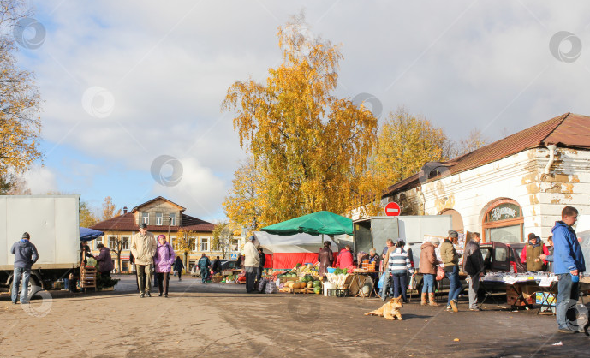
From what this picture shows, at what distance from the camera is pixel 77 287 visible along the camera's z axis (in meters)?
19.6

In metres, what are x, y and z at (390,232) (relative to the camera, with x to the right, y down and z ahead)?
(3.49, 1.95, 19.92)

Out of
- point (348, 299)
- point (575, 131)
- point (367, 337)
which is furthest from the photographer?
point (575, 131)

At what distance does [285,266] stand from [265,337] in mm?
21712

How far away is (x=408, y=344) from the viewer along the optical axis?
7.70 meters

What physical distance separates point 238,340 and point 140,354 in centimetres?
155

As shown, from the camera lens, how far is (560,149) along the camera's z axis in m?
18.1

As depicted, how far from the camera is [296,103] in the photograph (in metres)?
26.5

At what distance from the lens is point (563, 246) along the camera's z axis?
28.0 feet

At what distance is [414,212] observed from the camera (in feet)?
86.5

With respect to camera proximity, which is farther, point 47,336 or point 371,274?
point 371,274

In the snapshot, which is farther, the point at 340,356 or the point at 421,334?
the point at 421,334

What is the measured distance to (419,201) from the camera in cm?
2581

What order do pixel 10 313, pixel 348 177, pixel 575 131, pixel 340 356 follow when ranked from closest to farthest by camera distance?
pixel 340 356 < pixel 10 313 < pixel 575 131 < pixel 348 177

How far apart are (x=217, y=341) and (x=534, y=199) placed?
44.6 feet

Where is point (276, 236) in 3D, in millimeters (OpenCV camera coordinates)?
(-1069, 3274, 30895)

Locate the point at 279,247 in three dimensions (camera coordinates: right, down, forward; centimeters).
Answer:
(-85, 381, 3011)

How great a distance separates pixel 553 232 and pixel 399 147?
36.2m

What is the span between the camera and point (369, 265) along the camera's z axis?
694 inches

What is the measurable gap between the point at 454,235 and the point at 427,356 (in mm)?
7013

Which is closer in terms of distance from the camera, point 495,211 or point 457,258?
point 457,258

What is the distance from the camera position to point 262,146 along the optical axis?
2667 centimetres

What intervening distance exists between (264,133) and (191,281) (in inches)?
514
